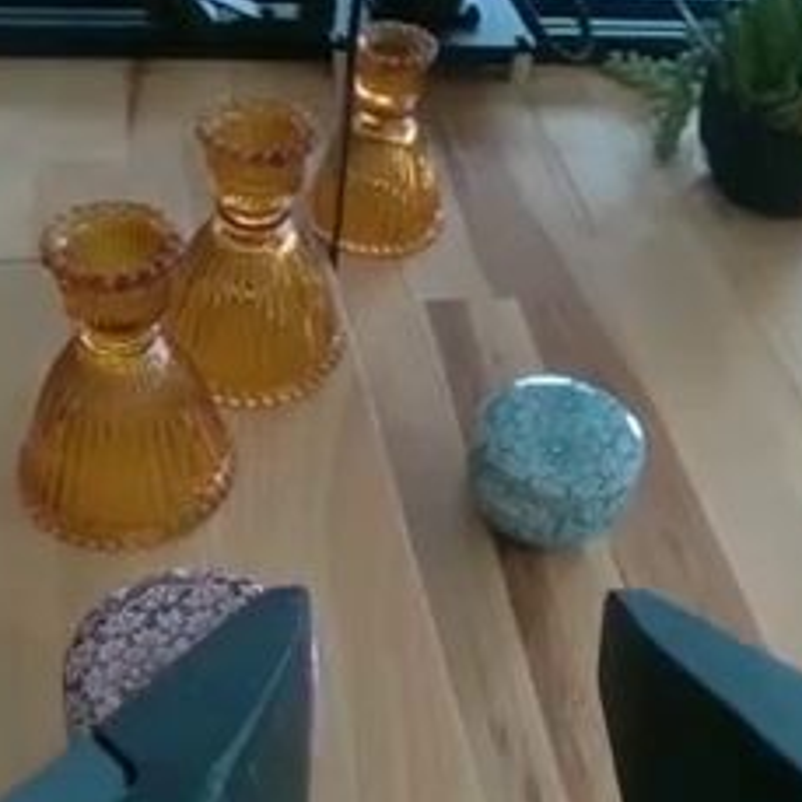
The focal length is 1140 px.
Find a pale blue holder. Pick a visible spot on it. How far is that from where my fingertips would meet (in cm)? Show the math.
Where the fingertips would meet: at (478, 628), depth ≈ 10.9 cm
Pale blue holder: at (562, 450), depth ≈ 40.3 cm
Forward = object depth - fingertip depth = 40.3 - 10.9 = 29.4 cm
Right of the fingertips ≈ 5.8 cm
Down from the fingertips ≈ -1.3 cm
Distance = √(forward² + right² + down²) = √(29.4² + 5.8² + (-1.3)²) = 30.0 cm
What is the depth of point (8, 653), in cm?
31.9
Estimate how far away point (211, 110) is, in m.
0.366
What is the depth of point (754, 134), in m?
0.566
